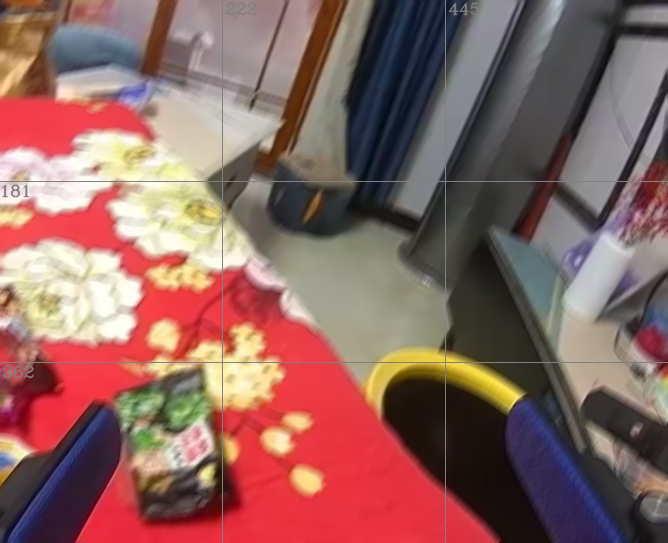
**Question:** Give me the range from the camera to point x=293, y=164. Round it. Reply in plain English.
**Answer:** Depth: 72 in.

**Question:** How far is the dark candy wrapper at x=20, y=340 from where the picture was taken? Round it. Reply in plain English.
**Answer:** That's 9 in.

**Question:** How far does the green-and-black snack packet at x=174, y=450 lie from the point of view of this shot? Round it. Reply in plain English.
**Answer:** Roughly 8 in from the viewpoint.

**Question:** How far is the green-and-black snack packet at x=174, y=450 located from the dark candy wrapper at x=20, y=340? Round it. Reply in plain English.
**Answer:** I'd say 4 in.

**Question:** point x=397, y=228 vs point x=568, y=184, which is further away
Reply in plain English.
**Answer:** I think point x=397, y=228.

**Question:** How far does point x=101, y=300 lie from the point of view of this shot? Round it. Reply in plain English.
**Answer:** Roughly 11 in.

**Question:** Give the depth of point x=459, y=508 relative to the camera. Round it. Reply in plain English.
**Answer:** About 10 in from the camera.

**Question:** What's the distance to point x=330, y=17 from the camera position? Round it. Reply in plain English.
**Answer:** The depth is 79 in.

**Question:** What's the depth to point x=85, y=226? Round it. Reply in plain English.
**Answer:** About 13 in.

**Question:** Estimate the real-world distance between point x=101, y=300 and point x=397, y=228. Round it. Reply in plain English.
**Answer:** Best guess: 81 in.

